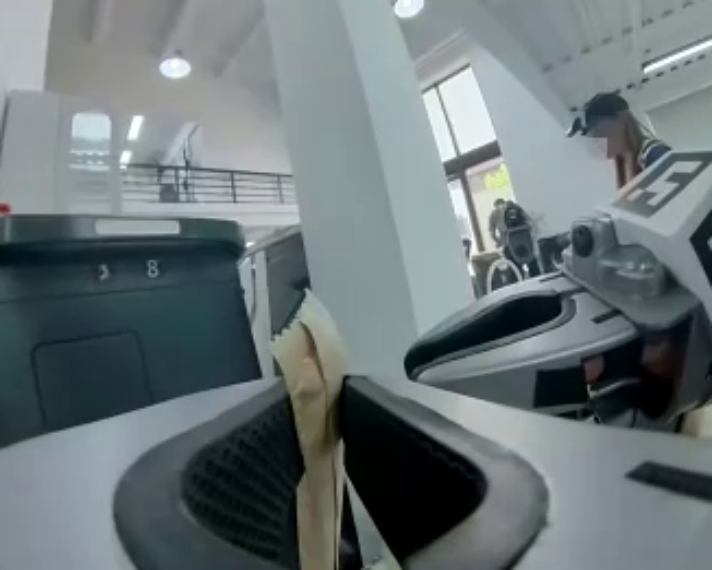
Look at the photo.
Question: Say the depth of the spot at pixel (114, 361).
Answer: 416 mm

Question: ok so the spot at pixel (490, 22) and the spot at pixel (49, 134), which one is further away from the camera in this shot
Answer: The spot at pixel (490, 22)

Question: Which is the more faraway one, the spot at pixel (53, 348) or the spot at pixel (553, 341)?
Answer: The spot at pixel (53, 348)

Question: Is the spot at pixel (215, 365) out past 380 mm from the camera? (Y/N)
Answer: Y

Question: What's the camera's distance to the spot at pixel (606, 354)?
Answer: 118 mm

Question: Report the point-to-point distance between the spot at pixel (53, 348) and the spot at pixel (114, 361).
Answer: 89 mm

